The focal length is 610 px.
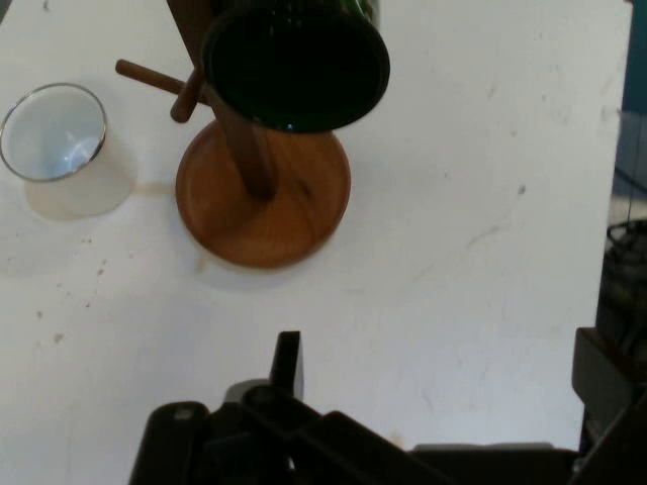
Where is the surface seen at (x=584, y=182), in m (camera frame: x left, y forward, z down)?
(-0.217, 0.513, -0.050)

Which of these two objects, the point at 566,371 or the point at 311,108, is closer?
the point at 311,108

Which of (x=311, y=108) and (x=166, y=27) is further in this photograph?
(x=166, y=27)

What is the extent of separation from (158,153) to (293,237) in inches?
6.22

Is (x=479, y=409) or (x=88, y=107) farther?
(x=88, y=107)

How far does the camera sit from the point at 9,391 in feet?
1.615

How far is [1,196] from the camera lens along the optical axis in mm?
559

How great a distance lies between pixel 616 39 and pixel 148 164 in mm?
438

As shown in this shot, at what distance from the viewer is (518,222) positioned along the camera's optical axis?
506 mm

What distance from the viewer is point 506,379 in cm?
46.4

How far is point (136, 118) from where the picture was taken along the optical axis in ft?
1.889

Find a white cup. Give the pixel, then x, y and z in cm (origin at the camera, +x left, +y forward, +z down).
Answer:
(56, 140), at (22.9, 52.8, -8.6)

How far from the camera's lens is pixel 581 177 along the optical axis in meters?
0.515

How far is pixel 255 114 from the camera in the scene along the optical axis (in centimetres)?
32.9

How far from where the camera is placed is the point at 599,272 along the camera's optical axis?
48.7cm

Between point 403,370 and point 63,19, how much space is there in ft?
1.588

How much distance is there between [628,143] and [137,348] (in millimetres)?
953

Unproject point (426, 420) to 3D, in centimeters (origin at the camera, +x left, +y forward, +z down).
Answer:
(-7.6, 45.8, 13.4)
